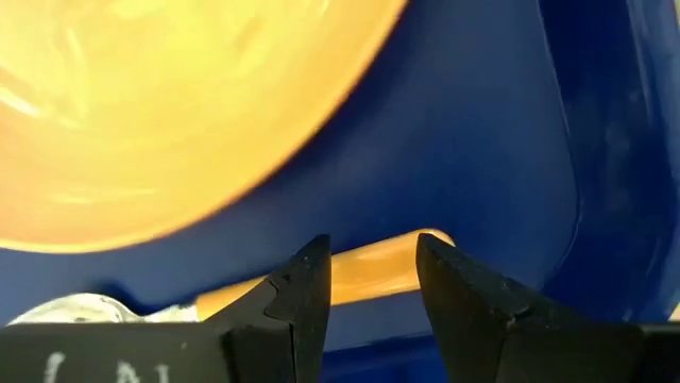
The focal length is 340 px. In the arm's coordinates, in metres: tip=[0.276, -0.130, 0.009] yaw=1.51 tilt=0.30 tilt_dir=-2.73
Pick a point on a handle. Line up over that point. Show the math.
Handle: at (374, 272)
Going straight down, the gripper lands at: (378, 236)
Error right in the picture ≈ -0.001 m
Error up in the picture ≈ -0.015 m
Picture right, in the arm's axes = (cos(yaw), sin(yaw)) = (cos(1.51), sin(1.51)) = (0.061, 0.998)
Picture up, in the arm's axes = (-sin(yaw), cos(yaw)) = (-0.998, 0.061)
Move = error right · picture right + error up · picture up = -0.001 · (0.061, 0.998) + (-0.015) · (-0.998, 0.061) = (0.015, -0.002) m
Goal = tip + move = (0.276, -0.130) + (0.015, -0.002) = (0.291, -0.132) m
Length of the move = √(0.015² + (-0.002)²) = 0.015 m
Lined up before moving (within 0.02 m)? 0.015 < 0.02, so yes
